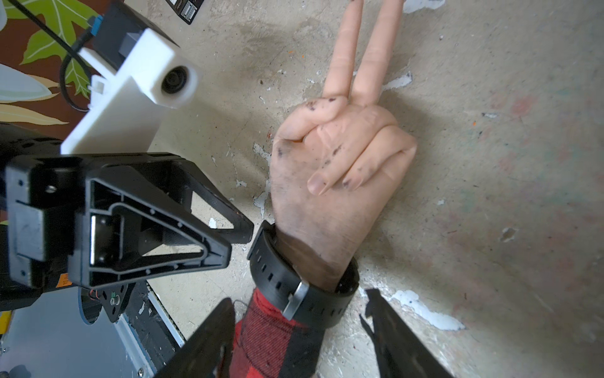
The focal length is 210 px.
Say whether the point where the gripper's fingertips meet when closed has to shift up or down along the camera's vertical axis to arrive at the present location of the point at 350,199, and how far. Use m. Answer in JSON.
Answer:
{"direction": "up", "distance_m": 0.044}

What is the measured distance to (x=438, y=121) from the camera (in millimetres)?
151

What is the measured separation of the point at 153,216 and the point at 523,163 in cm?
21.9

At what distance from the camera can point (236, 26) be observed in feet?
0.86

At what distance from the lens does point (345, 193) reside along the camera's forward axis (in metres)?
0.12

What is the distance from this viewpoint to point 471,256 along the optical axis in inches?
5.33

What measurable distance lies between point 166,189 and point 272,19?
20.2cm

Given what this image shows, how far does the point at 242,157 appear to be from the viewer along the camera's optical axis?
235 millimetres

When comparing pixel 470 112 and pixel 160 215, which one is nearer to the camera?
pixel 160 215

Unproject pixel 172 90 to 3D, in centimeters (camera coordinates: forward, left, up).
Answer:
(13.2, 8.0, 5.7)

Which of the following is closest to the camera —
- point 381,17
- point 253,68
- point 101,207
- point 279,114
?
point 101,207

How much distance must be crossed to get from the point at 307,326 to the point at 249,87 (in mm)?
225

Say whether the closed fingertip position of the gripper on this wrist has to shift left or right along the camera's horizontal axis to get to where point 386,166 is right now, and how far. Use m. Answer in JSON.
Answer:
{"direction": "right", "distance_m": 0.049}

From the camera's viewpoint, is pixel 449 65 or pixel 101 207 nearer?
pixel 101 207

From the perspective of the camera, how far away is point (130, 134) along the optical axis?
0.461ft

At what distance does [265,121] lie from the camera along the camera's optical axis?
0.23 metres

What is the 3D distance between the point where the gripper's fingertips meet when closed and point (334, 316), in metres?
0.04

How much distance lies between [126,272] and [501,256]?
8.78 inches

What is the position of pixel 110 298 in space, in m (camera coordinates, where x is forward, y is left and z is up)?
(0.317, 0.285, -0.154)

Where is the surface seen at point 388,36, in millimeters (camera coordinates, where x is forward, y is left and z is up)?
(134, -56, 89)

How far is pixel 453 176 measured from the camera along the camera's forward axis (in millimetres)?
144

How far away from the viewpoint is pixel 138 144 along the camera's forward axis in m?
0.15

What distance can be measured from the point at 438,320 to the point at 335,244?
3.48 inches

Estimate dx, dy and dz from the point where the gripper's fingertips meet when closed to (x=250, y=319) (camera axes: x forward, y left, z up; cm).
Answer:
(3.7, 3.2, -2.5)

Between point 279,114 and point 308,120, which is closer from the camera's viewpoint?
point 308,120

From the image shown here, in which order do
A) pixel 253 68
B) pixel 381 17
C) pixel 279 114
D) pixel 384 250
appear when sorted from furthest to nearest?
pixel 253 68 → pixel 279 114 → pixel 384 250 → pixel 381 17

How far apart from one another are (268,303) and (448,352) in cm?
12.0
